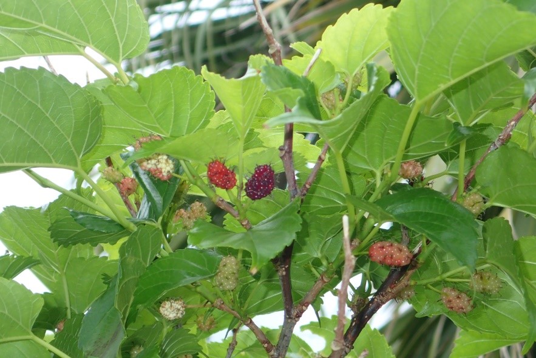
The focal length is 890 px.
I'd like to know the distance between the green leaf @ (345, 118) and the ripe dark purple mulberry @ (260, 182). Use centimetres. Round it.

I'd say 8 centimetres.

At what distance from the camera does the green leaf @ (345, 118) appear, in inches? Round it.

17 inches or so.

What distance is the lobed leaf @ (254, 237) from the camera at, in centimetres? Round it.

Its depth is about 46 centimetres.

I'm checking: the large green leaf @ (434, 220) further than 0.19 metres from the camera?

yes

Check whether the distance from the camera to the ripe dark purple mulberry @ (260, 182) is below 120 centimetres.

yes

